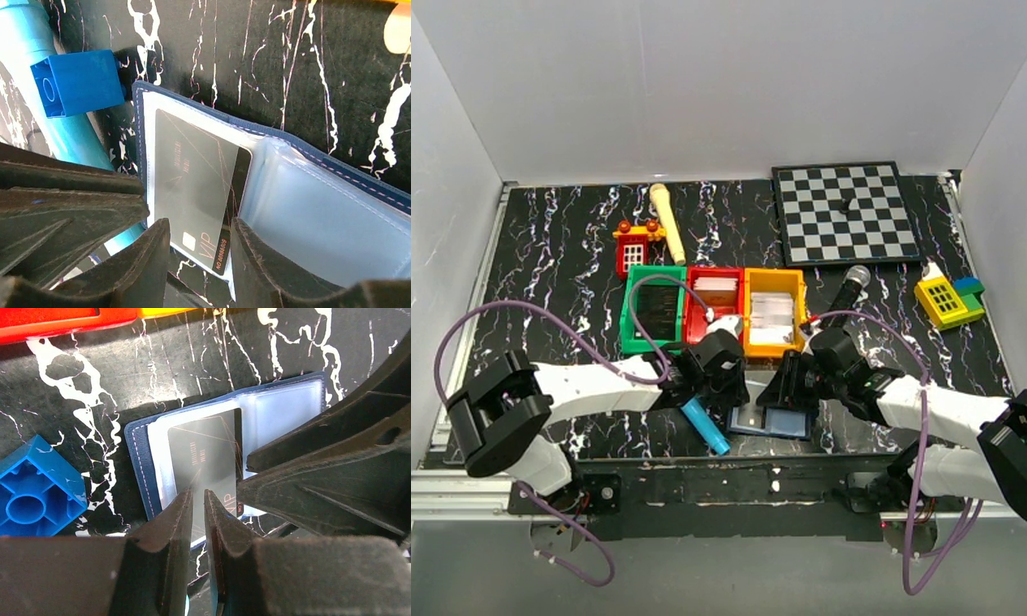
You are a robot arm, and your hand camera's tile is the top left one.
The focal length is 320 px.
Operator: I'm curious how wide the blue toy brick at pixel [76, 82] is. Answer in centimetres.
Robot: 3.2
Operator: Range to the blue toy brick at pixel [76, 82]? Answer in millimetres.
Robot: 174
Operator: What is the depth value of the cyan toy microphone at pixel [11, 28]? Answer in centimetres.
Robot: 20.8
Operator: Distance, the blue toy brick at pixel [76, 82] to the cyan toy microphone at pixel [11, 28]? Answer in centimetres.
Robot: 8.2
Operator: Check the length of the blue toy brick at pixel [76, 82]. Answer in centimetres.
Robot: 4.8
